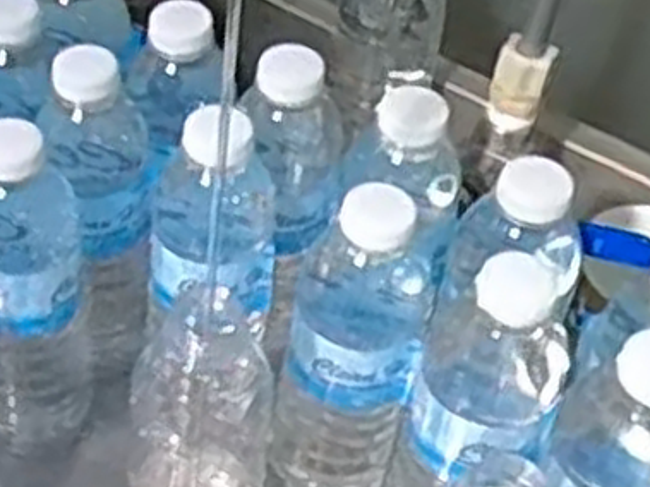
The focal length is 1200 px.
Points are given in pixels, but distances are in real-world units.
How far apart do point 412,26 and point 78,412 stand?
11.17 inches

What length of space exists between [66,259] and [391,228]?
160mm

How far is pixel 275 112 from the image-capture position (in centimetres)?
58.3

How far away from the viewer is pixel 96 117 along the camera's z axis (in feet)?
1.886

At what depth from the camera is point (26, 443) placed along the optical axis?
0.647 metres

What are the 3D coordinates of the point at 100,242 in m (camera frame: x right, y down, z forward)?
(-0.114, -0.001, 0.593)

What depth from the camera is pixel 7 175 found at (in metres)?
0.511

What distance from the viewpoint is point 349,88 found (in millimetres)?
709

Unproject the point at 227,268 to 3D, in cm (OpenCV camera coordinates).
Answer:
(-4.7, 1.2, 56.2)

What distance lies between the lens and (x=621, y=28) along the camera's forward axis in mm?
768

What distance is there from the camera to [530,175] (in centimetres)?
54.3

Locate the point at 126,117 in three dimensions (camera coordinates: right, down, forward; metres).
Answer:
(-0.099, -0.063, 0.585)

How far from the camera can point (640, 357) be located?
47.8 cm

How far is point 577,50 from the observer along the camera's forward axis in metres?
0.776
